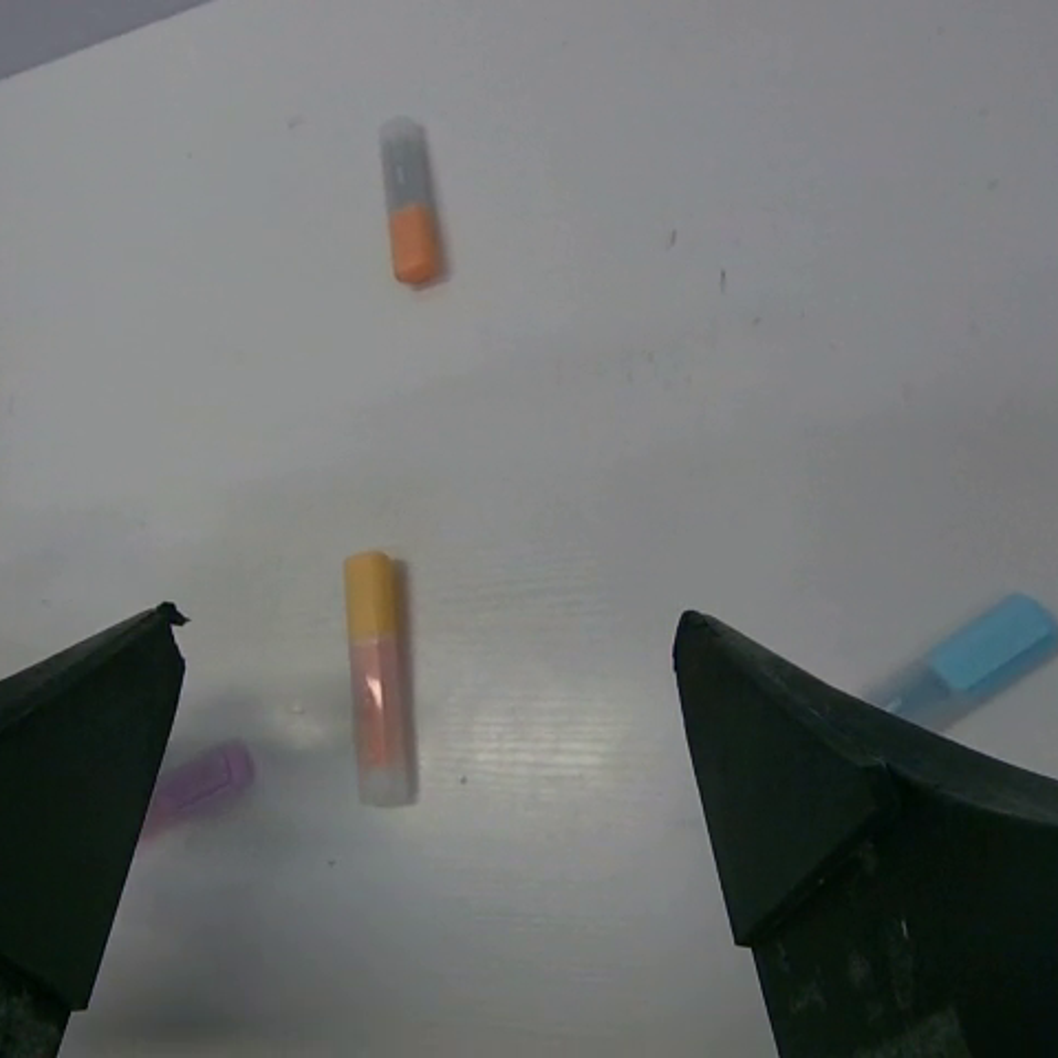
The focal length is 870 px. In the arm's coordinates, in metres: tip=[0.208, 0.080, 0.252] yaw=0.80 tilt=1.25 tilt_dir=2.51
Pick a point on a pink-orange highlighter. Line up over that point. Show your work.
Pink-orange highlighter: pixel (373, 594)
Going straight down, the gripper lands at: (666, 753)
Error right in the image ~ -0.128 m
Error up in the image ~ 0.076 m
Image right, in the arm's axes = (cos(yaw), sin(yaw)) = (cos(0.80), sin(0.80)) = (0.697, 0.717)
Image up, in the arm's axes = (-sin(yaw), cos(yaw)) = (-0.717, 0.697)
Move = error right * image right + error up * image up = -0.128 * (0.697, 0.717) + 0.076 * (-0.717, 0.697) = (-0.144, -0.039) m
New position = tip + move = (0.208, 0.080) + (-0.144, -0.039) = (0.064, 0.041) m
Distance to move = sqrt((-0.144)**2 + (-0.039)**2) = 0.149 m
Lined up already (within 0.02 m)? 0.149 >= 0.02, so no
